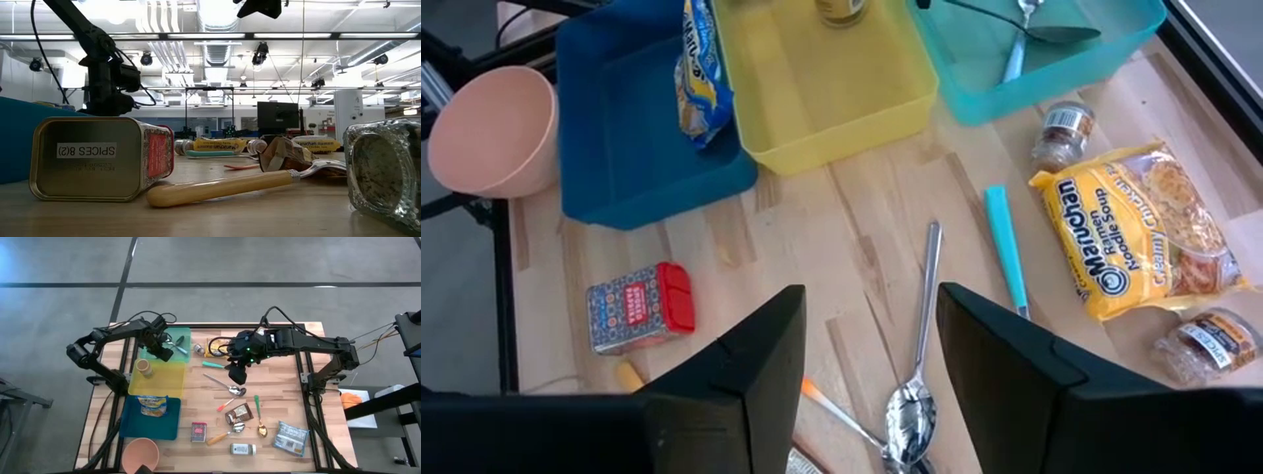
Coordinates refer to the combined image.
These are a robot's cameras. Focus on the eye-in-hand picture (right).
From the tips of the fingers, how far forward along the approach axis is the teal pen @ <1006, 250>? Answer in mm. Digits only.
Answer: 248
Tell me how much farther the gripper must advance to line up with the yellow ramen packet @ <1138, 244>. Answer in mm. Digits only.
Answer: 208
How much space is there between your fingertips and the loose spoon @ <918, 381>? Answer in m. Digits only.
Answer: 0.28
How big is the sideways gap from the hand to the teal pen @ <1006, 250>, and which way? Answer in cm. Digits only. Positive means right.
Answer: 13
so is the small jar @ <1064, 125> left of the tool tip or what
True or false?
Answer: false
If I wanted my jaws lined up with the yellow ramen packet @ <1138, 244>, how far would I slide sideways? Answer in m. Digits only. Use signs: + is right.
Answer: 0.22
